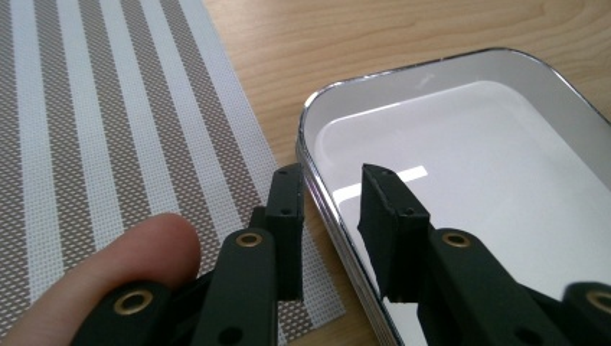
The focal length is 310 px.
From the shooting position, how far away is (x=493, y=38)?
0.231 m

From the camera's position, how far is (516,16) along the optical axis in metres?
0.250

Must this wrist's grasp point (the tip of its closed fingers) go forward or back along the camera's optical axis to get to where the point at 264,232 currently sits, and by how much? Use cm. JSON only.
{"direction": "back", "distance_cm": 4.2}

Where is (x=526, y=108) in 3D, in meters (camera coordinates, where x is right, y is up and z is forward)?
(0.137, 0.040, 0.192)

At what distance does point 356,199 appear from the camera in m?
0.147

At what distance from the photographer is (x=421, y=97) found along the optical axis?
18.4 centimetres

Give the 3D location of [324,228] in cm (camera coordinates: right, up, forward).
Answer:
(0.9, -2.5, 14.0)

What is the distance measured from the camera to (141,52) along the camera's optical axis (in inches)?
6.90

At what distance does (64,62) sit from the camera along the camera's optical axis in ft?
0.539

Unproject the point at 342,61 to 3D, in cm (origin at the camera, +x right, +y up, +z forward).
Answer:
(2.3, 7.0, 19.5)

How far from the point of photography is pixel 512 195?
0.161m

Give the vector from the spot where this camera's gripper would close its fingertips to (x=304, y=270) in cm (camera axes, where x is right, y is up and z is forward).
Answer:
(-1.0, -3.3, 1.7)

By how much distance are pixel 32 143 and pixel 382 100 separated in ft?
0.563

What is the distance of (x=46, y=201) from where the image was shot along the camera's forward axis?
0.423 feet

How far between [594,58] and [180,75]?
11.72 inches

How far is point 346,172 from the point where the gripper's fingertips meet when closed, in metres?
0.043

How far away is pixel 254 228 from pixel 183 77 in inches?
5.13

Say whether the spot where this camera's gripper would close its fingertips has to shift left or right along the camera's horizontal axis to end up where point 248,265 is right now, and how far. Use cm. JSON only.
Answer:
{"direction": "left", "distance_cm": 2.1}

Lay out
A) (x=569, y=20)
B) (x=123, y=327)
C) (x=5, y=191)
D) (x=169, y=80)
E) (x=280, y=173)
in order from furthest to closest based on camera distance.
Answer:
(x=569, y=20) → (x=169, y=80) → (x=5, y=191) → (x=280, y=173) → (x=123, y=327)

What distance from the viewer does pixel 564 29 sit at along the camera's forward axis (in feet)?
0.824

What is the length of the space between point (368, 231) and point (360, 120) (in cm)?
9.1

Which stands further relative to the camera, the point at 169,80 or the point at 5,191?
the point at 169,80

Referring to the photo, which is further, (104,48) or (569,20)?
(569,20)

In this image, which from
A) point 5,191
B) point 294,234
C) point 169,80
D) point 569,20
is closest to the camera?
point 294,234

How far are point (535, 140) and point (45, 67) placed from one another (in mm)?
272

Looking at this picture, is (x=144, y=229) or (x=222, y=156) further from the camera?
(x=222, y=156)

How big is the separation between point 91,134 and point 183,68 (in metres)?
0.059
